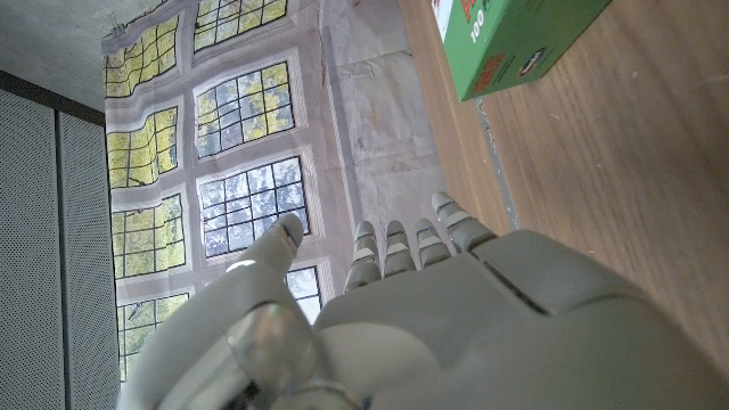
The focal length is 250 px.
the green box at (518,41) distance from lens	0.126 meters.
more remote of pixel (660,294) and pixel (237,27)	Pixel (237,27).
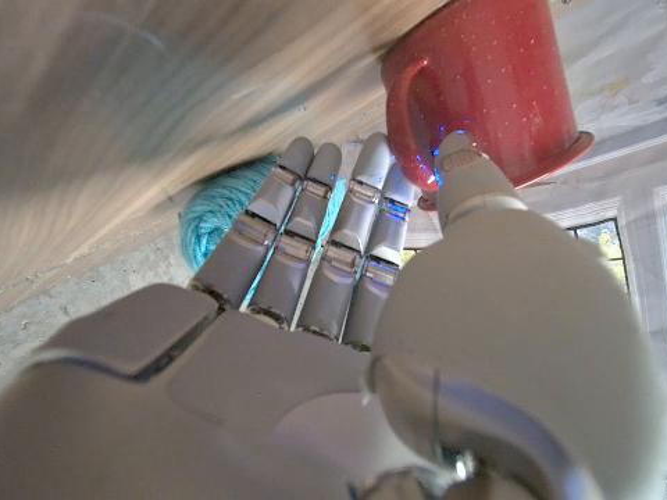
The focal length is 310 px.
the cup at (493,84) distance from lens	0.135 meters.
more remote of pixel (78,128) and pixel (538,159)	Pixel (538,159).
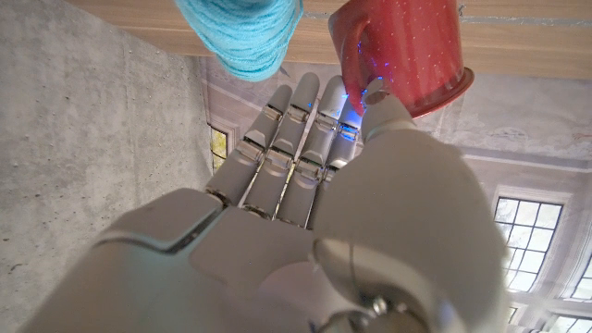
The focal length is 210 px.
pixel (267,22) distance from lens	0.169 meters.
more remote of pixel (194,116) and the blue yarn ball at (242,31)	Pixel (194,116).
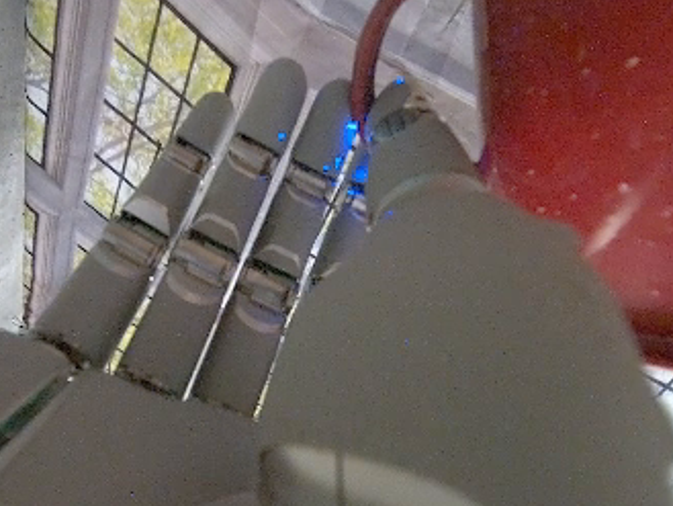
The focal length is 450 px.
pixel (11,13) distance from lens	0.640 meters.
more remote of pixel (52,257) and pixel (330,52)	Pixel (52,257).
